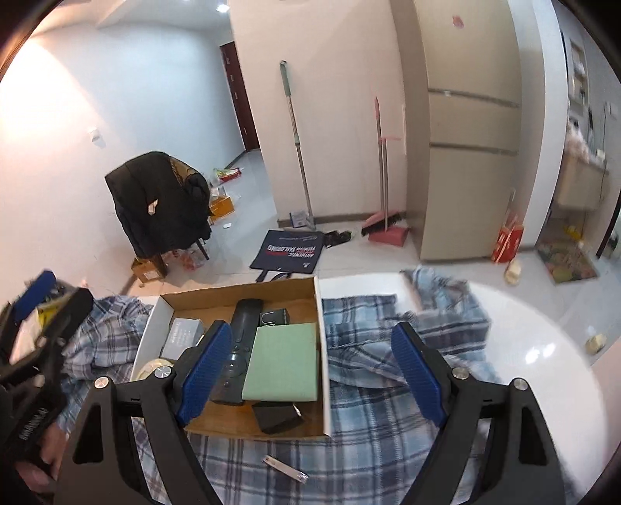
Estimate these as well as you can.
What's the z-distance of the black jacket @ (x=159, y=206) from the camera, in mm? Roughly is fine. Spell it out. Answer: one thousand one hundred sixty-two millimetres
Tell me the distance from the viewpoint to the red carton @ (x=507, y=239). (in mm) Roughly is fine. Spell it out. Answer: one thousand thirty-six millimetres
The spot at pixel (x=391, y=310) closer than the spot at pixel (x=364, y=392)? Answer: no
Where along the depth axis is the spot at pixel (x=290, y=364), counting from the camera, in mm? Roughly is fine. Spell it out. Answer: two hundred seventeen millimetres
